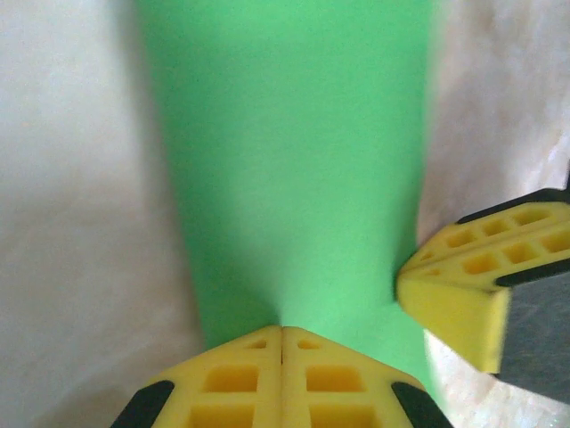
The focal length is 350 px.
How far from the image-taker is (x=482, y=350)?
0.11 metres

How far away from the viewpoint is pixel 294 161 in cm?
10.0

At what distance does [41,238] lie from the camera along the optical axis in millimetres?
66

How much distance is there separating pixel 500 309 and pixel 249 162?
3.32 inches

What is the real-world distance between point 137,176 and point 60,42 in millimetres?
28

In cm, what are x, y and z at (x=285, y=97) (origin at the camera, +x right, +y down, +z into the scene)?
(0.2, -3.3, 9.6)

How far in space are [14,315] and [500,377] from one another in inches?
5.27

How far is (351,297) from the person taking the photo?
0.397 feet

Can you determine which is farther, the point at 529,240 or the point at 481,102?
the point at 481,102

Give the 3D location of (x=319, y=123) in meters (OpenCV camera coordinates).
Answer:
(0.012, -0.028, 0.105)

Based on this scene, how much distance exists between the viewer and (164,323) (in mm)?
82

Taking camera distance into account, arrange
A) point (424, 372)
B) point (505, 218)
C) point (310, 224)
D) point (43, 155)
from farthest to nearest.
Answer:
1. point (424, 372)
2. point (505, 218)
3. point (310, 224)
4. point (43, 155)

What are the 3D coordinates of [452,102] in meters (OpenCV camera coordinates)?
(0.074, -0.048, 0.148)

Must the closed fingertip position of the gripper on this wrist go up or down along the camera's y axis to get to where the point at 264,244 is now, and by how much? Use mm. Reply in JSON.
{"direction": "up", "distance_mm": 27}

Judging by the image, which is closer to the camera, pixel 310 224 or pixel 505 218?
pixel 310 224

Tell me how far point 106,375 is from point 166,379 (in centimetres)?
2.0

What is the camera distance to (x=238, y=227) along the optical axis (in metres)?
0.09

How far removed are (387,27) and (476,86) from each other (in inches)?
2.61

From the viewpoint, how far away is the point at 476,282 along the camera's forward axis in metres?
0.11

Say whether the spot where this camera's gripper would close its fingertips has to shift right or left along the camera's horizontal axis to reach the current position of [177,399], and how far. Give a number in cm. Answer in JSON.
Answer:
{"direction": "left", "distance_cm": 1.8}

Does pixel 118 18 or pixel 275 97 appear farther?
pixel 275 97

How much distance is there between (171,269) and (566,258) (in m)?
0.11

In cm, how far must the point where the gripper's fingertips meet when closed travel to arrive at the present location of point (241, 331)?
1.2

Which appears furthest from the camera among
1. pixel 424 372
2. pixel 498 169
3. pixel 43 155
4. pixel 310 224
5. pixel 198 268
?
pixel 498 169

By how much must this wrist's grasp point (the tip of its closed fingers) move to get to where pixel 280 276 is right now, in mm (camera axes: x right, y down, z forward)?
(0, -17, 8)

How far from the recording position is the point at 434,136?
0.465 feet

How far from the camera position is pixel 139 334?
0.259ft
